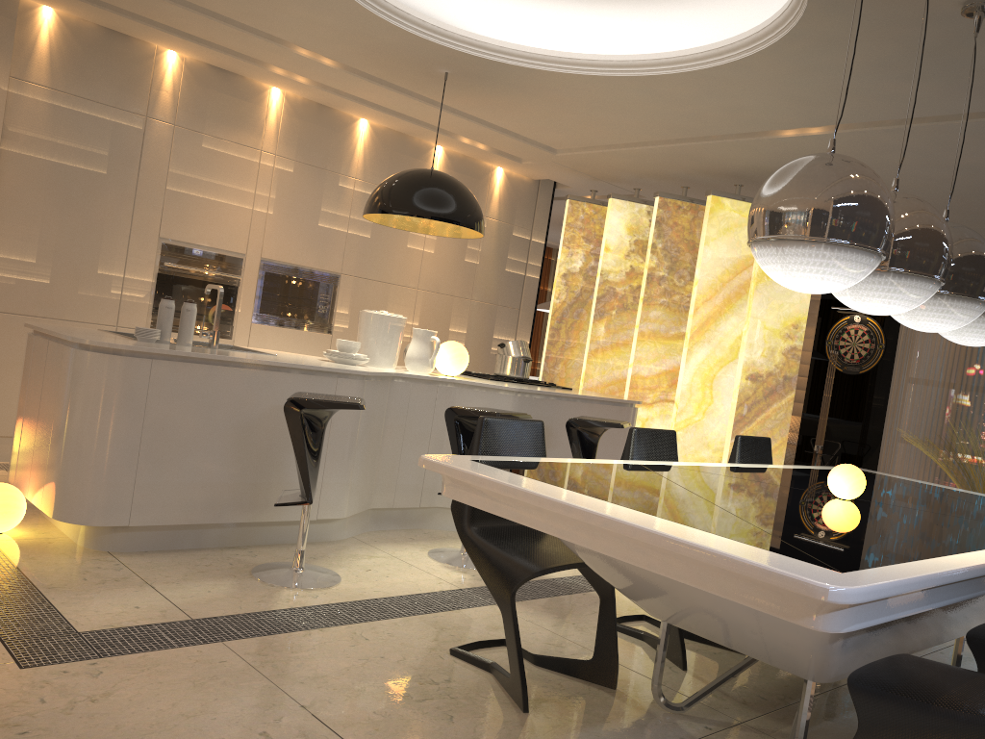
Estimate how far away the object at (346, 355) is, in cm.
474.6
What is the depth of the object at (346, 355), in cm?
474.6
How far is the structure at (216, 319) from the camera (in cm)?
417.4
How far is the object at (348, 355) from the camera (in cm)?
474.6
